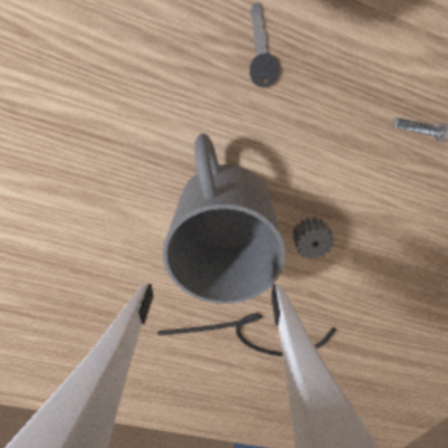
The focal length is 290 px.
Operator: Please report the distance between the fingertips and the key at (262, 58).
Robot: ~17.3 cm
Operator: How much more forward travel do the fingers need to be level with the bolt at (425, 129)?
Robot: ~13.2 cm
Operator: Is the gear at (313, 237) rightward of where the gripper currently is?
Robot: yes
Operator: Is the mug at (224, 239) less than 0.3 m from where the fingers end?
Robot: yes
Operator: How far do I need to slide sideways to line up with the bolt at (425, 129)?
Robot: 16.4 cm to the right
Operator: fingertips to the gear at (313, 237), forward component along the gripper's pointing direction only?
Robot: ~11.8 cm
